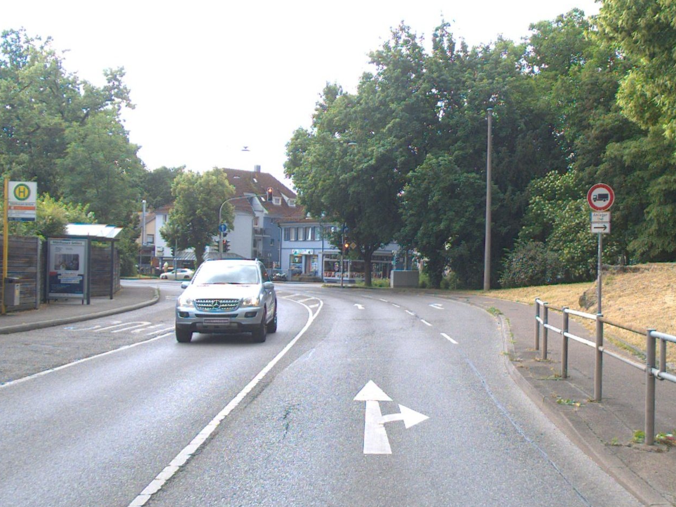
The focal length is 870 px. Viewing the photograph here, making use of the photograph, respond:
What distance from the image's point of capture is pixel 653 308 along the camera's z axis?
21071 mm

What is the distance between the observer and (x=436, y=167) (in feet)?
164

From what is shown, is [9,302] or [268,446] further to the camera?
[9,302]

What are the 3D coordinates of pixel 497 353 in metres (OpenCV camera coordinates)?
(3.03, 1.80, 16.37)

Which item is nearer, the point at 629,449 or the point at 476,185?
the point at 629,449

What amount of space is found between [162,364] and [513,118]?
139 feet

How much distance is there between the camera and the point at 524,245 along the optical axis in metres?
52.5

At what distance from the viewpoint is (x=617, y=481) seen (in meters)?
6.32

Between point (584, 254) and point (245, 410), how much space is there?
40.6 meters

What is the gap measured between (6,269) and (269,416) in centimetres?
1668

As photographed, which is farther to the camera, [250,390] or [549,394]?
[250,390]

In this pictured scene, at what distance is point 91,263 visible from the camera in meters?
31.0

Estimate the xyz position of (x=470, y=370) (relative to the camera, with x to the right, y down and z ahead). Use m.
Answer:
(2.07, 1.74, 13.48)

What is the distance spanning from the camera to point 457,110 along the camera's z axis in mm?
54683

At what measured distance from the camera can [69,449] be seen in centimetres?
779

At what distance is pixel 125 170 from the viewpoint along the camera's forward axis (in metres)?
42.6

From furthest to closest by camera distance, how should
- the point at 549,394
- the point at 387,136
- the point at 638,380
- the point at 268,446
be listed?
the point at 387,136, the point at 638,380, the point at 549,394, the point at 268,446

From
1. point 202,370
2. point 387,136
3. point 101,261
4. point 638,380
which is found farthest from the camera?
point 387,136

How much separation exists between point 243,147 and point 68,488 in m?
40.6

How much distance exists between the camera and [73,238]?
101ft

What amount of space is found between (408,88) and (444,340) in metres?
38.6

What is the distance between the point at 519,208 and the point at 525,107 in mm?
6191

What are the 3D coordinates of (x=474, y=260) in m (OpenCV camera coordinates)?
(8.22, 0.38, 52.17)
